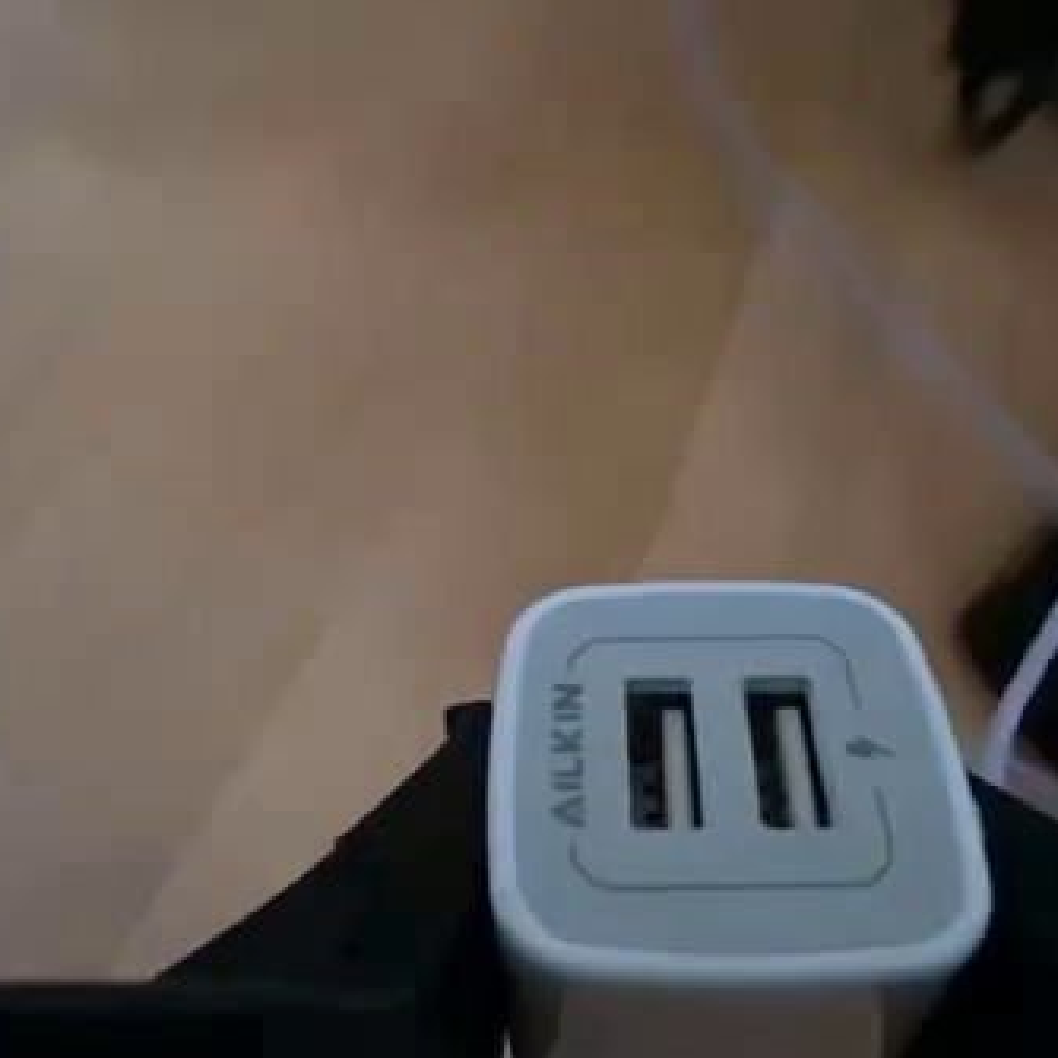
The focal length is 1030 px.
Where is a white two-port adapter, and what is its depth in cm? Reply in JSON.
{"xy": [739, 869], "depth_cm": 7.0}
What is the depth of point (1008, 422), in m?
0.312
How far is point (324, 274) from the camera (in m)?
0.227
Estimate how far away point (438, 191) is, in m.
0.261
